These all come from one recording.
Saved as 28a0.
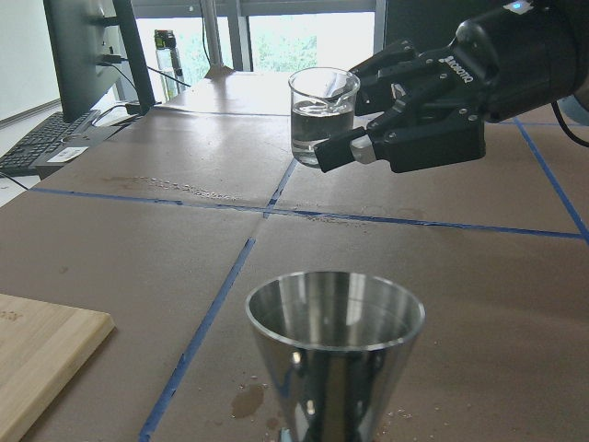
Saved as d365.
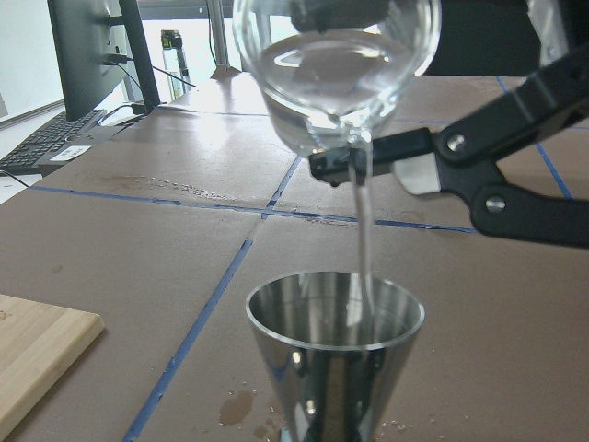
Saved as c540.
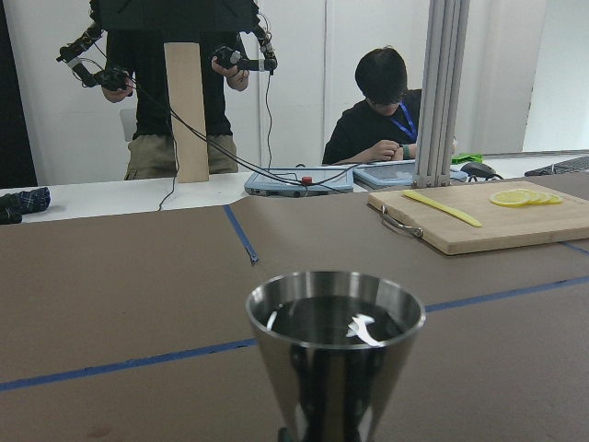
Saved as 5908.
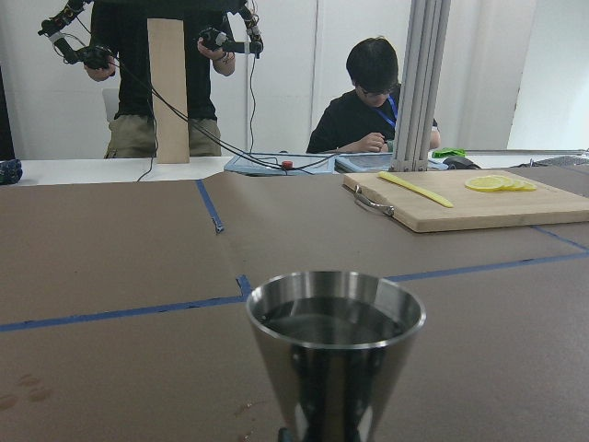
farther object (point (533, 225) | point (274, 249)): point (533, 225)
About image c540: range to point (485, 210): 643 millimeters
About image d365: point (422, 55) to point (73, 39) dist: 892 millimeters
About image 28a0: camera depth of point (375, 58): 318 millimeters
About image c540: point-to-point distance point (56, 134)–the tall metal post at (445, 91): 2101 millimeters
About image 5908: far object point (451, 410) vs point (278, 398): point (451, 410)
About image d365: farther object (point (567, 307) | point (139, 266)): point (139, 266)
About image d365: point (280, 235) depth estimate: 534 millimeters
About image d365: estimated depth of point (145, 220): 579 millimeters
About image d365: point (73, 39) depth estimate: 817 millimeters
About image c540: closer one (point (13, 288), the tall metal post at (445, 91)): point (13, 288)
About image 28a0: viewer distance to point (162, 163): 749 millimeters
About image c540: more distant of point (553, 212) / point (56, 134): point (56, 134)
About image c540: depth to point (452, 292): 444 millimeters
